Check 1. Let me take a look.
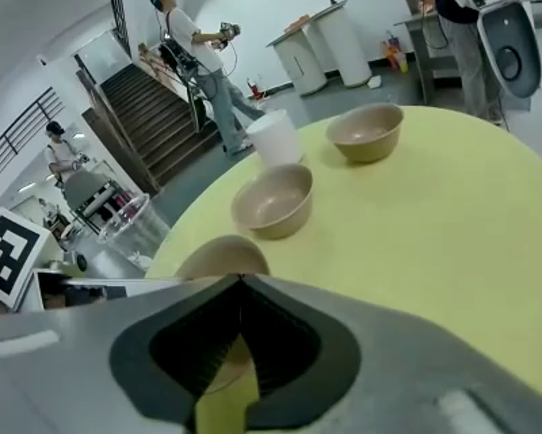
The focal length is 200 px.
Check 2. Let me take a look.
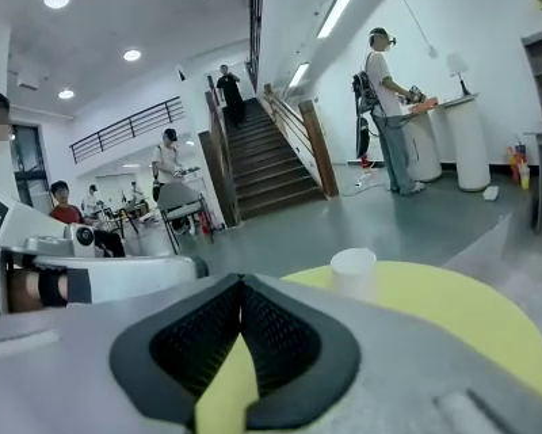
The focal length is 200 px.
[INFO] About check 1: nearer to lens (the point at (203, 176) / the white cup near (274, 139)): white cup near (274, 139)
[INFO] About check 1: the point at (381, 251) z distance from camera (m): 0.192
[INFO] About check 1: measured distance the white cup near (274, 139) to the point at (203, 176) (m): 1.715
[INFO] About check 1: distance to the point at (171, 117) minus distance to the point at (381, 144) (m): 2.499
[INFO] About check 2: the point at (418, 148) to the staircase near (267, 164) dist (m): 2.210
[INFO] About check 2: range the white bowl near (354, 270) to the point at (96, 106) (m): 8.586
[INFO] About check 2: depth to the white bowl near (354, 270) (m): 0.340
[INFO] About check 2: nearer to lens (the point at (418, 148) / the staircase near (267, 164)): point at (418, 148)
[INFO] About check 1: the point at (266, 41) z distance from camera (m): 2.315
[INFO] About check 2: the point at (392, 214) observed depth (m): 1.644
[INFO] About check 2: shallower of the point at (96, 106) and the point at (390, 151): point at (390, 151)
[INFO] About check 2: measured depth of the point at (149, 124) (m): 5.463
